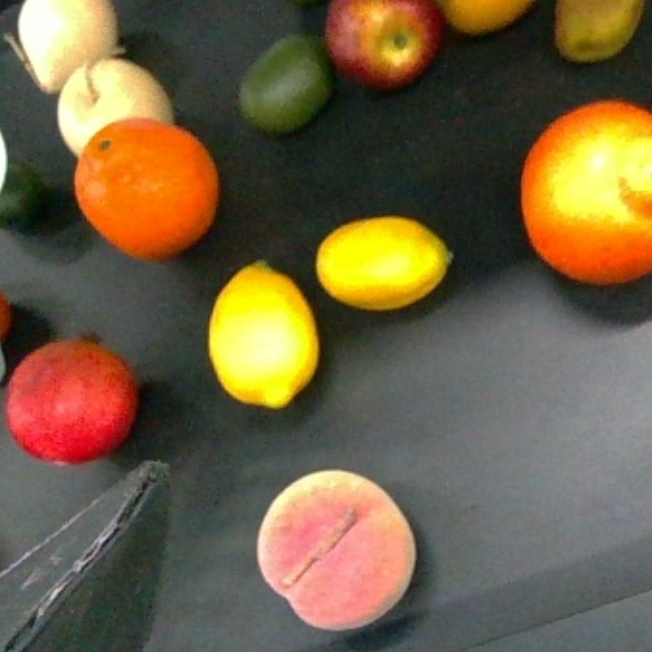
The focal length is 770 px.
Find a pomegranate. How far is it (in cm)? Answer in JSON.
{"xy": [70, 402], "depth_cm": 45.4}
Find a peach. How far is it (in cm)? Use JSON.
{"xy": [337, 547], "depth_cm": 37.1}
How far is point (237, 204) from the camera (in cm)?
53.4
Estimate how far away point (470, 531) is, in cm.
39.7
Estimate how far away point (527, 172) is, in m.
0.392
